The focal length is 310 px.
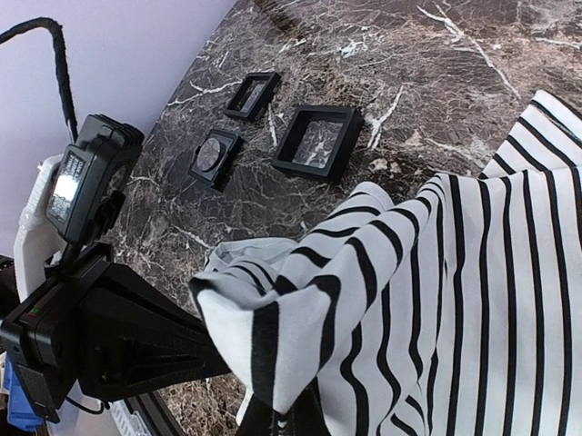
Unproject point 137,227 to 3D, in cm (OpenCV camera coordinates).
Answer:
(-23.2, 1.4, 46.3)

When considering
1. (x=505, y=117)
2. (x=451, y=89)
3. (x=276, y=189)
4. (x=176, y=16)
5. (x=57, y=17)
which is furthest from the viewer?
(x=176, y=16)

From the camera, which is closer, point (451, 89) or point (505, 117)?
point (505, 117)

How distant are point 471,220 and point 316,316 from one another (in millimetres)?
145

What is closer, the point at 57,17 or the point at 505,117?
the point at 505,117

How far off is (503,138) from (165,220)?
40.2 cm

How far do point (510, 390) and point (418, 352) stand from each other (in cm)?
6.7

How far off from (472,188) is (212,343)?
178 millimetres

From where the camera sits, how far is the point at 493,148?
0.187 meters

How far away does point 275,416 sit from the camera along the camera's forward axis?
6.4 cm

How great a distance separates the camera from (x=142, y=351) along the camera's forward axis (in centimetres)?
15.5

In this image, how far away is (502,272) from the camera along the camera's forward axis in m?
0.154

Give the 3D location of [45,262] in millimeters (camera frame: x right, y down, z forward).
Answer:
(-115, 21, 119)

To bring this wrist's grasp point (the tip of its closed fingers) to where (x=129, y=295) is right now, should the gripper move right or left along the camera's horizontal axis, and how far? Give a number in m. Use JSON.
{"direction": "left", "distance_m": 0.079}

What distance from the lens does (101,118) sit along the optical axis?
0.108m

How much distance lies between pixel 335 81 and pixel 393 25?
9.5 centimetres

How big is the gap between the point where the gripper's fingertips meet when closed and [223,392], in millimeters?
207

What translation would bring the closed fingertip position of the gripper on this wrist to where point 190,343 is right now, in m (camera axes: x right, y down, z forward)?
(-0.045, 0.009, 0.045)

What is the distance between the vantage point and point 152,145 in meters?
0.537

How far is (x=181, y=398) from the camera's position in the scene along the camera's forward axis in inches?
11.34

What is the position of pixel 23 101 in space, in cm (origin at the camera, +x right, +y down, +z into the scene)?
(-47.9, -21.7, 40.7)

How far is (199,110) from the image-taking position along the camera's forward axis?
46.5 centimetres

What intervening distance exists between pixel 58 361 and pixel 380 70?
33.0cm

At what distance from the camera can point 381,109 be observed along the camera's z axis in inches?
10.17

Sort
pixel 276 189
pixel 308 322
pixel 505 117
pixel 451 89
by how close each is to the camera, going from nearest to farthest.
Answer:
pixel 308 322 < pixel 505 117 < pixel 451 89 < pixel 276 189

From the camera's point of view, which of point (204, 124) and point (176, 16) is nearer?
point (204, 124)

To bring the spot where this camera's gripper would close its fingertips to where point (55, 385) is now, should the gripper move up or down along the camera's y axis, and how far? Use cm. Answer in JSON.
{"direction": "down", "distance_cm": 2.3}
